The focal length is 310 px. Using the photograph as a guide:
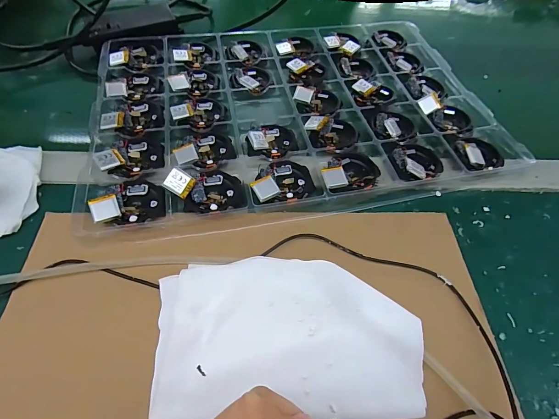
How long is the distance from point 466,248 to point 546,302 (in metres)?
0.07

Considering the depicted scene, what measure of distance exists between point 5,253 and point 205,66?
30.1 centimetres

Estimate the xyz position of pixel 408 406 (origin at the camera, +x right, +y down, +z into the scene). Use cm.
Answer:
(8.4, 12.9, 20.4)

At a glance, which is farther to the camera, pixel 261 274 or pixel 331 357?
pixel 261 274

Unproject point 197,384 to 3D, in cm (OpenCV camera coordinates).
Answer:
(-5.5, 11.8, 21.1)

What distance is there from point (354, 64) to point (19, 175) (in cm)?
40.7

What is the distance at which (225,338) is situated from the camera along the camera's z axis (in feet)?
0.75

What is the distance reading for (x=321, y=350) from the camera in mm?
225

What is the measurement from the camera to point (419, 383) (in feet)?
0.70

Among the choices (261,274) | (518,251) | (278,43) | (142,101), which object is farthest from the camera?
(278,43)

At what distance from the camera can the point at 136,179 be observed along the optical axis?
29.7cm

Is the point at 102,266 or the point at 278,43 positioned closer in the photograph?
the point at 102,266

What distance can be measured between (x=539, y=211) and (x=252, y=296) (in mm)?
292

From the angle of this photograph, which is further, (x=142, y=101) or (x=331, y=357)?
(x=142, y=101)

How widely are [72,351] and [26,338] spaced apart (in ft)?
0.11

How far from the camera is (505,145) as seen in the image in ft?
1.12

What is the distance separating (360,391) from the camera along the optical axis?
210mm

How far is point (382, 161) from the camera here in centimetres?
32.5

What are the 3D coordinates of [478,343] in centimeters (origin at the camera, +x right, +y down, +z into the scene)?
(14.8, 9.9, 23.2)

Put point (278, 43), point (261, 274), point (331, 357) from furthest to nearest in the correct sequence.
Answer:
point (278, 43) → point (261, 274) → point (331, 357)

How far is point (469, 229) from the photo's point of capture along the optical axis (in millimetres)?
294

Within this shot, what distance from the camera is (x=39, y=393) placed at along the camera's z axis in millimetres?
231

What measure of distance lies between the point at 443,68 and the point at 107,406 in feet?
1.73
